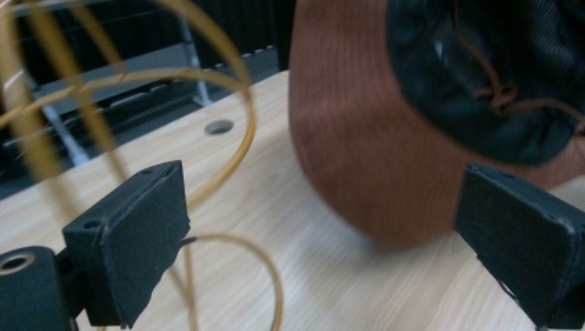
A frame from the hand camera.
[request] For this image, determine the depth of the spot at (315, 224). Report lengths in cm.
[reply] 33.2 centimetres.
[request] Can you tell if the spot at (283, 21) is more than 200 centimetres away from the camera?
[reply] No.
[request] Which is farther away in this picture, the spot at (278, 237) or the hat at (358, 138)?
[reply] The spot at (278, 237).
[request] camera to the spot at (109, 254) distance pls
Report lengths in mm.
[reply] 60 millimetres.
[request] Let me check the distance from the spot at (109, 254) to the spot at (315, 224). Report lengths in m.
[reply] 0.283 metres.
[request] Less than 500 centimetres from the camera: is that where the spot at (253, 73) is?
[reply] Yes.
